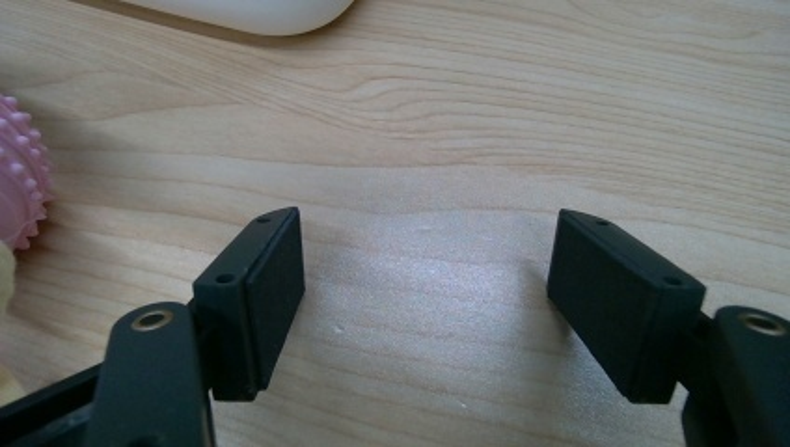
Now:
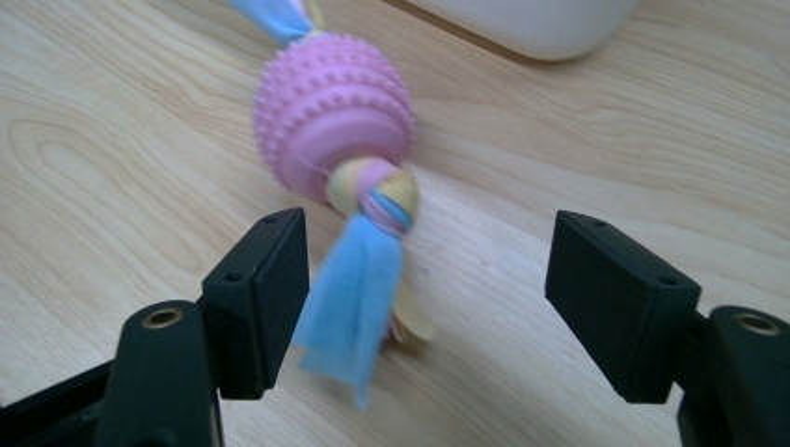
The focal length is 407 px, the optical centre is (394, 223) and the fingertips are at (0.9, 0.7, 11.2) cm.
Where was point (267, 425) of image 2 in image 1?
out of view
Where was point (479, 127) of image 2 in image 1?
[206, 136]
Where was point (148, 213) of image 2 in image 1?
out of view
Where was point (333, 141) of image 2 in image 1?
out of view
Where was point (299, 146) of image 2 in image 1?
out of view
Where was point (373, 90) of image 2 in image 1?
out of view
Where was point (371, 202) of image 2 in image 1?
out of view
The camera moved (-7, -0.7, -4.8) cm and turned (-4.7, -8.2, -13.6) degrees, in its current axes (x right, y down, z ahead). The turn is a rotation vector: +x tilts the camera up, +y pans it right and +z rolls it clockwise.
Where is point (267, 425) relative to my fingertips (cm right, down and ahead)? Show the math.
Same point in image 1: out of view, so can't triangulate
Depth by eye: about 13.4 cm
Right of the camera = (x - centre x) * depth / focal length = (267 - 394) * 13.4 / 407 = -4.2 cm
Down from the camera = (y - centre y) * depth / focal length = (425 - 223) * 13.4 / 407 = 6.7 cm
From the fingertips = (right, down, depth) - fingertips = (-4.2, 6.7, 13.4) - (0.9, 0.7, 11.2) = (-5.1, 6.0, 2.2) cm
Between the fingers? no
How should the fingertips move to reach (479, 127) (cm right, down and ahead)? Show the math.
Same point in image 1: (206, 136)
Lens distortion: small
Without the rotation = (206, 136) rotated by (4.7, 8.2, 13.6) degrees = (297, 72)
Parallax in x = 297 - 479 = -182 px
Pixels from centre = 297 - 394 = -97 px
Depth = (focal length * move right - pixels from centre * move ahead) / parallax = (407 * (-7) - (-97) * (-4.8)) / (-182) = (-2849 - 465.6) / (-182) = -3314.6 / (-182) = 18.2 cm
Right of the camera = (x - centre x) * depth / focal length = (479 - 394) * 18.2 / 407 = 3.8 cm
Down from the camera = (y - centre y) * depth / focal length = (127 - 223) * 18.2 / 407 = -4.3 cm
From the fingertips = (right, down, depth) - fingertips = (3.8, -4.3, 18.2) - (0.9, 0.7, 11.2) = (2.9, -5.0, 7.0) cm
Between the fingers? no
